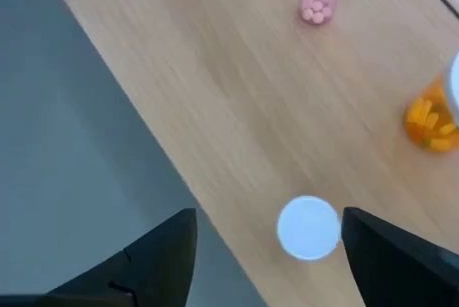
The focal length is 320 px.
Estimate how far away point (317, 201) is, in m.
0.13
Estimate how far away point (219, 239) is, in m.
0.25
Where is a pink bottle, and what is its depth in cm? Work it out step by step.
Position in the image: (315, 7)
Edges: (300, 8), (334, 8)
Apparent size = 334 - 300 = 34 px
True size ≈ 2.1 cm
Distance = focal length * true size / apparent size = 320 * 2.1 / 34 = 19.8 cm
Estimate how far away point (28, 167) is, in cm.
27.6
